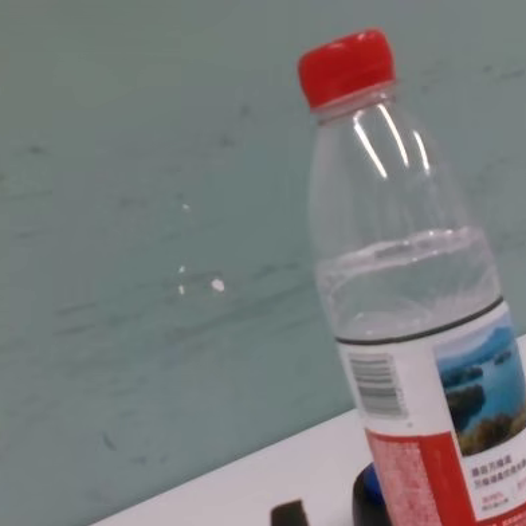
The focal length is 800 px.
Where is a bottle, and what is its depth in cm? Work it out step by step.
Location: (405, 269)
Edge pixels: (332, 326), (496, 276)
Apparent size = √((496 - 332)² + (326 - 276)²) = 171 px
Real size ≈ 6.1 cm
Distance from the camera = focal length × real size / apparent size = 800 × 6.1 / 171 = 28.5 cm
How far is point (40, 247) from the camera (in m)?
0.515
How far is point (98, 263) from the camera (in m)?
0.531
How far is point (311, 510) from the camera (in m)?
0.467
